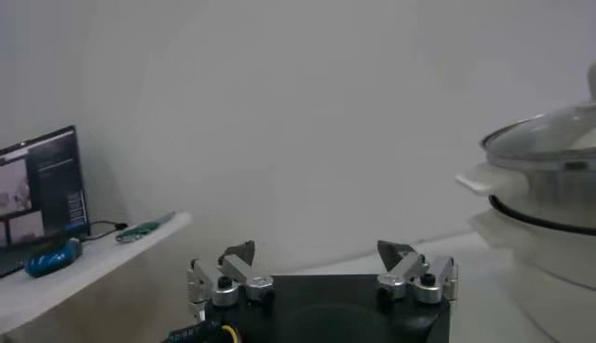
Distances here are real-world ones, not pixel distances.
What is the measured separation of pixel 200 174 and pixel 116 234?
0.686 feet

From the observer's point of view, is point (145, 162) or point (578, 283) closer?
point (578, 283)

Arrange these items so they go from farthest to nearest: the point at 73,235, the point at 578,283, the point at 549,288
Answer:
the point at 73,235
the point at 549,288
the point at 578,283

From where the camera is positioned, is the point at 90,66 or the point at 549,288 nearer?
the point at 549,288

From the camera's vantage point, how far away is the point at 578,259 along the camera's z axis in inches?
10.52

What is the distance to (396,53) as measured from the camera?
1.978ft

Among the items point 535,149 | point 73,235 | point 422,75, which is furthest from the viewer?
point 73,235

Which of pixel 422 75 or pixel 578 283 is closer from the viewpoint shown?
pixel 578 283

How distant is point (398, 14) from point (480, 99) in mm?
230

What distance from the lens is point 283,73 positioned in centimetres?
64.3

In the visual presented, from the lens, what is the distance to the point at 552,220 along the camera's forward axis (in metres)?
0.278

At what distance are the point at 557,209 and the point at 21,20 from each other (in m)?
1.070

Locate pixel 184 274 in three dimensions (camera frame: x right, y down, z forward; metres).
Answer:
(-0.287, 0.247, 0.753)

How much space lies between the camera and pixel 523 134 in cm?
41.3

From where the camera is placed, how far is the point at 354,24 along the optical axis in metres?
0.607

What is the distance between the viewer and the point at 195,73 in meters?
0.673

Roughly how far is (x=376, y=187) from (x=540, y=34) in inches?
16.18

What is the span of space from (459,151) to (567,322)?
0.377 metres

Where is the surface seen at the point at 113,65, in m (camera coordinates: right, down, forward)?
(-0.434, -0.250, 0.699)

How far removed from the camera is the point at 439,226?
2.116 ft

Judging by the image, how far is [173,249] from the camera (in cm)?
74.9

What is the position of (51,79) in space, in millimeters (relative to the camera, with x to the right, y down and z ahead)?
(-601, -228, 729)

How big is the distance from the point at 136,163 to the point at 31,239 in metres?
0.282
